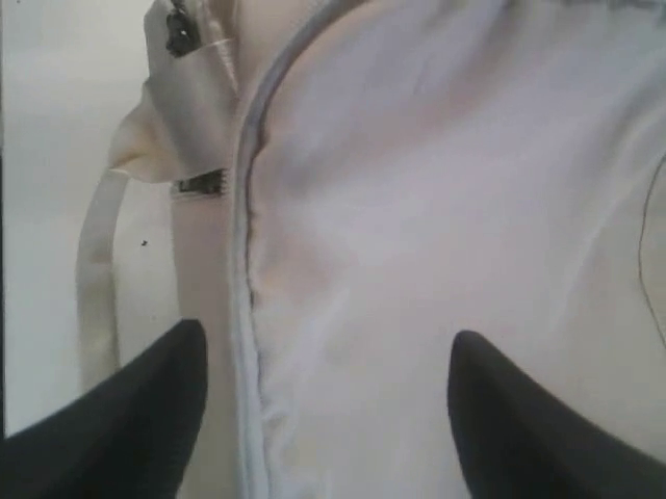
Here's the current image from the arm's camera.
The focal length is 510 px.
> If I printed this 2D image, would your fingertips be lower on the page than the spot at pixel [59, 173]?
yes
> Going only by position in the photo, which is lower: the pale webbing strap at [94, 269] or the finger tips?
the finger tips
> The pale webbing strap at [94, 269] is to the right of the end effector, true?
no
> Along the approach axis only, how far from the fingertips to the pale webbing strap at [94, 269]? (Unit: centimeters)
~16.9cm
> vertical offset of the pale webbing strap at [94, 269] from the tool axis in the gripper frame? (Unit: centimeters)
down by 5.5cm
